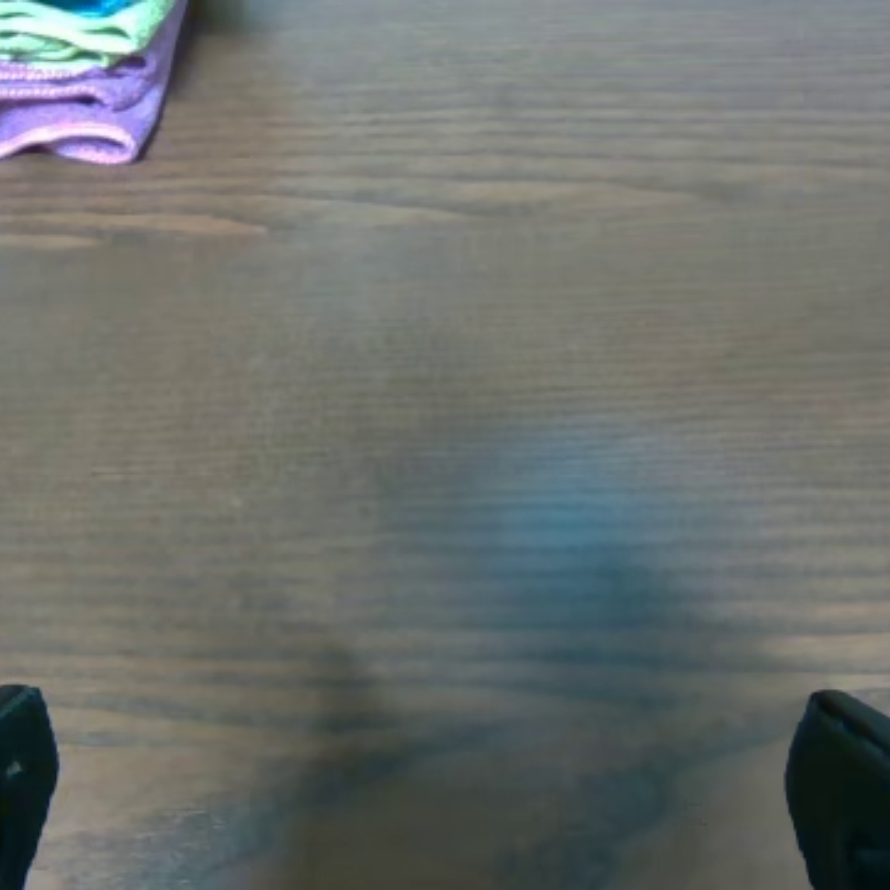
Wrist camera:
Euclidean distance to the purple cloth at x=3, y=107 from fingertips - 320 millimetres.
